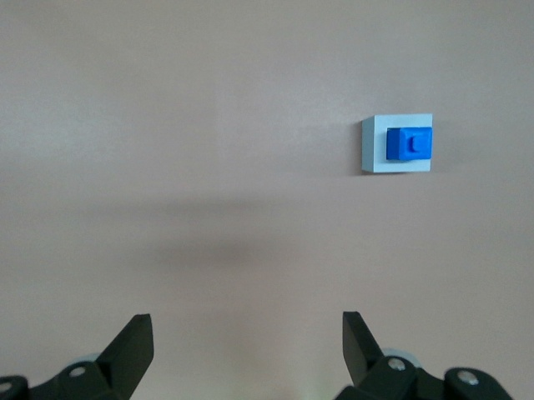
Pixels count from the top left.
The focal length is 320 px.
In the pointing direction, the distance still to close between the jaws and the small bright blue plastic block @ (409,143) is 314 millimetres.
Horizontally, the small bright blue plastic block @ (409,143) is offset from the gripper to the right.
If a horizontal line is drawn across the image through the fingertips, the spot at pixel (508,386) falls below it.
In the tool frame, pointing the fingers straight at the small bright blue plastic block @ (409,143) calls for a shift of 204 millimetres right and 95 millimetres up.
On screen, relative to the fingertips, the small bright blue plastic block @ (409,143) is higher.
